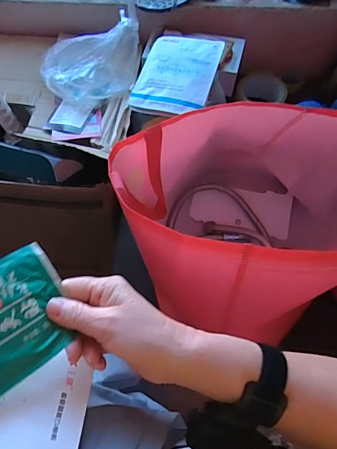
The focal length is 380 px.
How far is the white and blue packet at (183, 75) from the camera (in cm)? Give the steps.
Endpoints: (130, 107), (225, 42)
True size: about 18.9 cm
Size in the image = sqrt((225 - 130)^2 + (107 - 42)^2) = 115 px
Depth = focal length * true size / size in the image = 380 * 18.9 / 115 = 62.5 cm
